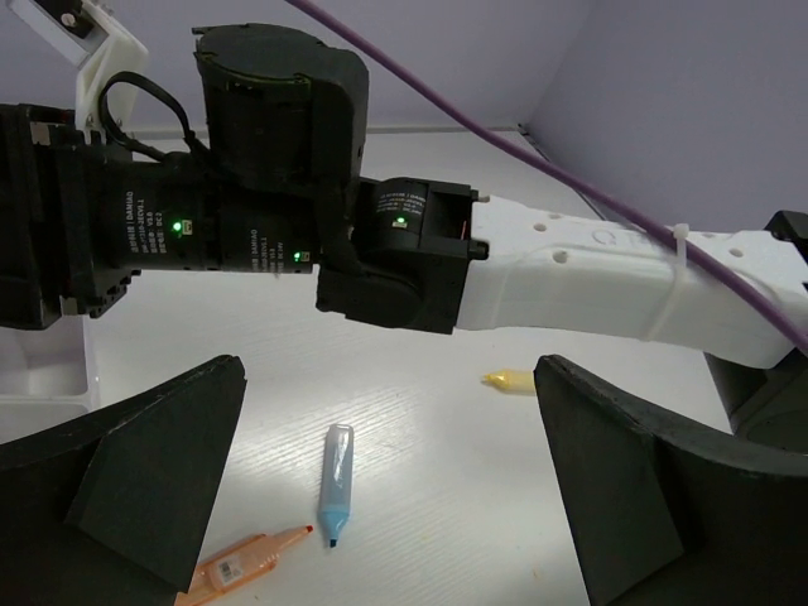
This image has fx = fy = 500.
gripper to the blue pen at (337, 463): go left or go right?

left

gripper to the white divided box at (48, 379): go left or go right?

left

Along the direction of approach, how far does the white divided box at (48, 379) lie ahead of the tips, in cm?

12.4

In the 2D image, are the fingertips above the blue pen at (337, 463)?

yes

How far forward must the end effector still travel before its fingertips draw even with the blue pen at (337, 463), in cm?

8.3

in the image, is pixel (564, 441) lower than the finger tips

yes

